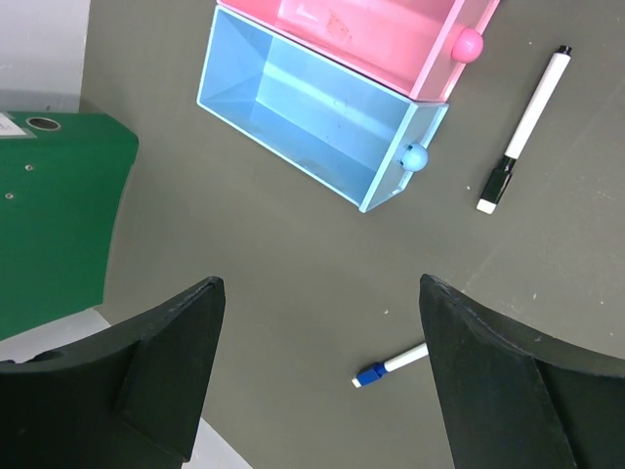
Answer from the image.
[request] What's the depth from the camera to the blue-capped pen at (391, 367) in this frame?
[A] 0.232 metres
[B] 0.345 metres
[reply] B
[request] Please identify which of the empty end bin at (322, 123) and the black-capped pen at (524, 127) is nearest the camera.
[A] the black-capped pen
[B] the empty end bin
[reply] A
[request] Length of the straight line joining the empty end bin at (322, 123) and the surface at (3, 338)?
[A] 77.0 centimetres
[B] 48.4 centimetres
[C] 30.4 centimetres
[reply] B
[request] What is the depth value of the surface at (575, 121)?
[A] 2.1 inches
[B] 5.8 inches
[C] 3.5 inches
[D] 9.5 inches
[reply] D
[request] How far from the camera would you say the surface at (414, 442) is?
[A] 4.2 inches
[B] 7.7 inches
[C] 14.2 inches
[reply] C
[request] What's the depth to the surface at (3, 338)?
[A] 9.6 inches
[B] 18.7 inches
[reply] B
